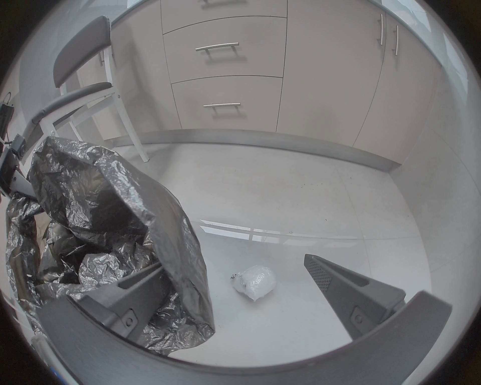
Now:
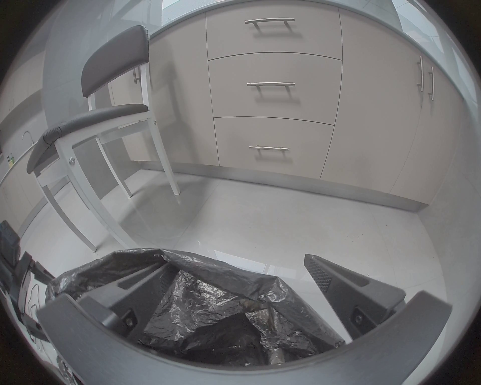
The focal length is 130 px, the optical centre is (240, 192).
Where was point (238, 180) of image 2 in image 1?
[203, 142]
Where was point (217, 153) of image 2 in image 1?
[178, 117]
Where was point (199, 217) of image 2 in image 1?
[164, 176]
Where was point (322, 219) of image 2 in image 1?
[279, 169]
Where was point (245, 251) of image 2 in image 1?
[201, 198]
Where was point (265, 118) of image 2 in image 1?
[216, 78]
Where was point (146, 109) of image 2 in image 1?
[110, 85]
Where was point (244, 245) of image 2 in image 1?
[201, 193]
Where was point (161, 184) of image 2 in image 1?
[133, 156]
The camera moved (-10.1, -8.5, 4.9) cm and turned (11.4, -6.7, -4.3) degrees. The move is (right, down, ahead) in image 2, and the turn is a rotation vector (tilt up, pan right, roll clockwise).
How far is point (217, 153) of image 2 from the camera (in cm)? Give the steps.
Match in image 1: (178, 117)
Lens distortion: too large to triangulate
Depth ≈ 56.9 cm
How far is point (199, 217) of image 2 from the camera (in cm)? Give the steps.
Match in image 1: (164, 176)
Lens distortion: too large to triangulate
Depth ≈ 50.7 cm
